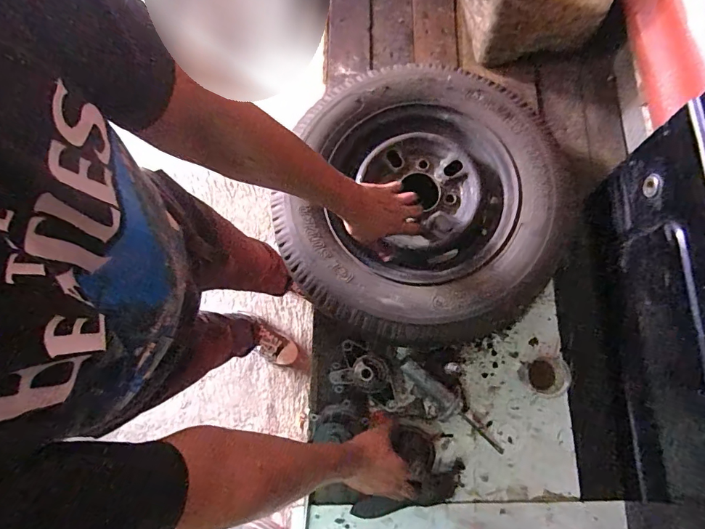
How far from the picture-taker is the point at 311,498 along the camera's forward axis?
2.421 feet

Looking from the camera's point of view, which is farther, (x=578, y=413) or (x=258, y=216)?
(x=258, y=216)

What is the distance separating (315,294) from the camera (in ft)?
2.293

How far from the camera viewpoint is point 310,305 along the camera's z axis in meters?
1.463

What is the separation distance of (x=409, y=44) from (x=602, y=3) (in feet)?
1.199

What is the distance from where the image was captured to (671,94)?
0.689 meters

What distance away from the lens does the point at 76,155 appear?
271 millimetres

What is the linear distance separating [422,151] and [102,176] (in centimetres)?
56.5

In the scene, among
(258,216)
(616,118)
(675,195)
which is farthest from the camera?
(258,216)

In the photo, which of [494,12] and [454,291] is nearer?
[454,291]

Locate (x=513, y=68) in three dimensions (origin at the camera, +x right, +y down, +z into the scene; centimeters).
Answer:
(35.5, -43.1, 93.1)

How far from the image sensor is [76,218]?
282 millimetres

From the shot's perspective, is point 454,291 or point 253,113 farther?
point 454,291

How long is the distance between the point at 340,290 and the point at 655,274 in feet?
1.537

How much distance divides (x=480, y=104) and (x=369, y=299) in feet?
1.290

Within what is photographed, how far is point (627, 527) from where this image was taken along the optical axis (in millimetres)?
705

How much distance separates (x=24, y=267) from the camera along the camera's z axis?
227 millimetres

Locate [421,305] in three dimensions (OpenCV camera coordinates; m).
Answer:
(0.109, 0.065, 0.666)

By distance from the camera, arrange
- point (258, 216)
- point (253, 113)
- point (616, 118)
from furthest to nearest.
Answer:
point (258, 216) → point (616, 118) → point (253, 113)

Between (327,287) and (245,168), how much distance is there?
0.890 feet

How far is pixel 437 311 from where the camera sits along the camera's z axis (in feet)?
2.167

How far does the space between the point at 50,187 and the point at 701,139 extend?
2.216 ft

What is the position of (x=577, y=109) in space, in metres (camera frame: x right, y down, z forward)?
(0.469, -0.323, 0.881)
